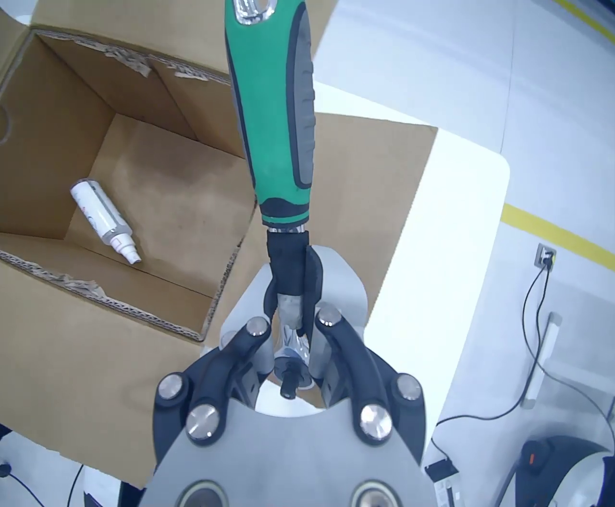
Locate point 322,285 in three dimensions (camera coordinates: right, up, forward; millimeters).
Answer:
(8, -14, 94)

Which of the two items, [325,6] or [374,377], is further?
[325,6]

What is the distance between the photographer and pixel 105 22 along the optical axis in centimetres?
19.0

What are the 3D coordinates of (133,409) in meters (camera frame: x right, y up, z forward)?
(-0.145, -0.135, 0.192)

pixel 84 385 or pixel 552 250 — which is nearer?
pixel 84 385

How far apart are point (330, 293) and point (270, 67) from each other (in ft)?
0.258

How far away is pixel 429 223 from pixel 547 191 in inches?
53.14

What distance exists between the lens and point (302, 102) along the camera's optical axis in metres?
0.072

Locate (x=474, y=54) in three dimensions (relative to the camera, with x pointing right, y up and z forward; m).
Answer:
(0.959, 1.103, 1.154)

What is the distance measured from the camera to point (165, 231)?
344 millimetres

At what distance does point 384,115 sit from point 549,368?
4.942ft

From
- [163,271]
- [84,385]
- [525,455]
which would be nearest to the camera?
[84,385]

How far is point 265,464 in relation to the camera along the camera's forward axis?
0.051m

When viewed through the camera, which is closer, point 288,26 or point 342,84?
point 288,26

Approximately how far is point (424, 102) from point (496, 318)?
1097mm

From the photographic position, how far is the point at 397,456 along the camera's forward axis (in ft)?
0.175

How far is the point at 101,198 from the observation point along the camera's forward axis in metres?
0.318

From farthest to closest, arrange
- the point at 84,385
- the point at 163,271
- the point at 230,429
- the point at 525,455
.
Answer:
the point at 525,455
the point at 163,271
the point at 84,385
the point at 230,429

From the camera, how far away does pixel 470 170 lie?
390 mm

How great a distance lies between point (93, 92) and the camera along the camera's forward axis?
0.302 meters

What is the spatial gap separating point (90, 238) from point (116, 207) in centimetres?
6.2

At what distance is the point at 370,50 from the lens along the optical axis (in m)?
1.105

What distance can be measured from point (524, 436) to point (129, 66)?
183.2 cm
